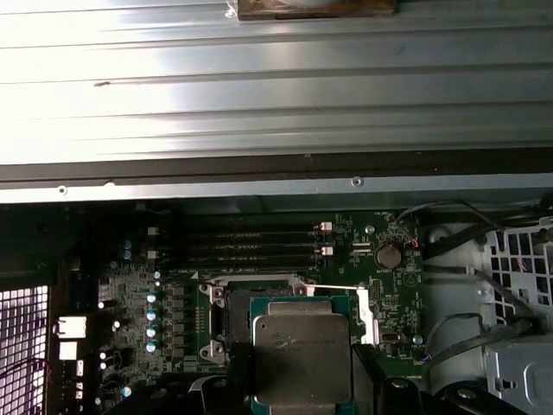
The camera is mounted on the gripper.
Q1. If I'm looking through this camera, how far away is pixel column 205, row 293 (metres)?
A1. 0.299m.

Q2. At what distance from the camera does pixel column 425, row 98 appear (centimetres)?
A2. Approximately 32.8cm.

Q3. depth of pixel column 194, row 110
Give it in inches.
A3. Looks like 13.2in.

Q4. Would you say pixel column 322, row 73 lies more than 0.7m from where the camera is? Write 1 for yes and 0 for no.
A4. 0

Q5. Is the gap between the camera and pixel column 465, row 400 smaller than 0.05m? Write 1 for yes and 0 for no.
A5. 0

